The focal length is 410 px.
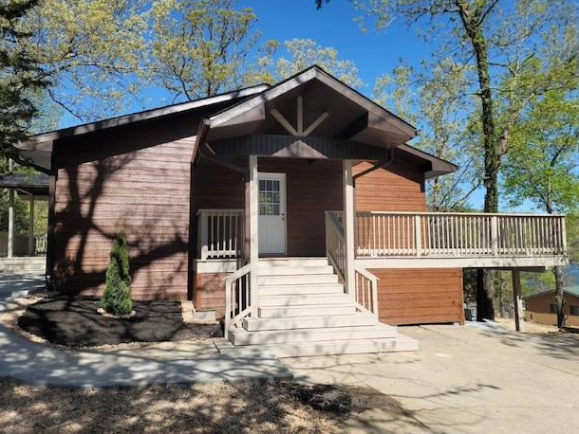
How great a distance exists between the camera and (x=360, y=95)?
6841 mm

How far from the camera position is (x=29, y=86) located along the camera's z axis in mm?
7512

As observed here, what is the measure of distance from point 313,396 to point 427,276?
22.9ft

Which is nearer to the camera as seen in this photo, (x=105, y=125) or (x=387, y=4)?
(x=105, y=125)

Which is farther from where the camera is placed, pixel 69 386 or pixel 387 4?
pixel 387 4

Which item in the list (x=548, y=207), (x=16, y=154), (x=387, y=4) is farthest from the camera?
(x=548, y=207)

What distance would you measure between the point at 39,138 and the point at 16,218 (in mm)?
21638

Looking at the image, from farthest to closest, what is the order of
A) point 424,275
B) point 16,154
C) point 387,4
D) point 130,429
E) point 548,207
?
point 548,207
point 387,4
point 424,275
point 16,154
point 130,429

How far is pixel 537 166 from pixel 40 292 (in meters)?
23.0

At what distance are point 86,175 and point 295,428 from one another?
722cm

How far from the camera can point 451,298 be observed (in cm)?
1036

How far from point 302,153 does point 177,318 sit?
12.3 feet

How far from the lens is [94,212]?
8.53m

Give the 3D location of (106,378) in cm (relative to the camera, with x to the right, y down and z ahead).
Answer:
(-189, 167, 424)

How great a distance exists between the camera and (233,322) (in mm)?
6513

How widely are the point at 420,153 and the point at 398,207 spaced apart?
1482 mm

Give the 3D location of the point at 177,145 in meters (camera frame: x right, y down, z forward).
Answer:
(-2.49, -1.60, 9.14)

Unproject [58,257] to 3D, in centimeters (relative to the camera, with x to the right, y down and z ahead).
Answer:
(-467, 81, 830)

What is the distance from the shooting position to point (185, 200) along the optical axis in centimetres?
909

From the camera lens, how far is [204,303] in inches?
317

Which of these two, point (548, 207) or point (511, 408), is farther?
point (548, 207)

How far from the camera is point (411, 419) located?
144 inches

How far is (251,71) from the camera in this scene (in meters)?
23.6
